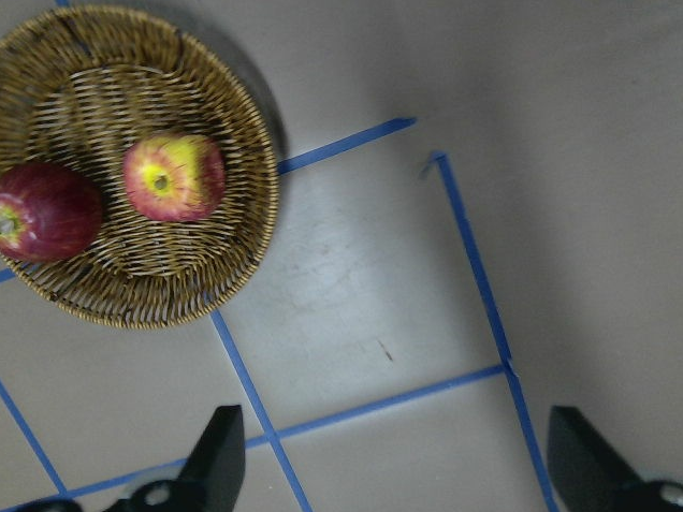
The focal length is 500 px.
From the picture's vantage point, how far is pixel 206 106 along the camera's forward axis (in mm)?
408

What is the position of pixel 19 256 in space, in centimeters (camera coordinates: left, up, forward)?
(23.8, 0.0, 37.4)

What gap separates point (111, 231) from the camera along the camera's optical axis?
1.477 ft

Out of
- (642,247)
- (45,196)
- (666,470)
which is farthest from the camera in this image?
(666,470)

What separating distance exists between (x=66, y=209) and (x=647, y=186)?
1.522 feet

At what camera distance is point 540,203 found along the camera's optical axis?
0.422m

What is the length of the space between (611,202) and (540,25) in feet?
0.513

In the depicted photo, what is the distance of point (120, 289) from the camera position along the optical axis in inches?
17.86

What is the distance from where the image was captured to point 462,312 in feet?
1.501

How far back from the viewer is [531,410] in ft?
1.592

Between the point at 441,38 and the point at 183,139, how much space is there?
8.30 inches

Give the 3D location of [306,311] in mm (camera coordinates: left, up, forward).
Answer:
(32, -52, 466)

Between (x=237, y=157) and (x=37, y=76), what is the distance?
169 millimetres

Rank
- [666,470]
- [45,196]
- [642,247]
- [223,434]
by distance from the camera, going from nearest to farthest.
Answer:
[223,434] → [45,196] → [642,247] → [666,470]

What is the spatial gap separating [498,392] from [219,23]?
1.342 ft

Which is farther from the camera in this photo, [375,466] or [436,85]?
[375,466]

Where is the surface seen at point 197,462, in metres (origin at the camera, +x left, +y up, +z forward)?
(0.032, -0.045, 0.111)

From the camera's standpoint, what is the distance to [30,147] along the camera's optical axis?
16.62 inches

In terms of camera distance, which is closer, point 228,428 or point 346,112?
point 228,428

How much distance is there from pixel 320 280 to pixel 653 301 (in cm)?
29.9

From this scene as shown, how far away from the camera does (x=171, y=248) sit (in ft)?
1.472

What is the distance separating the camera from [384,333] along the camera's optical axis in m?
0.468
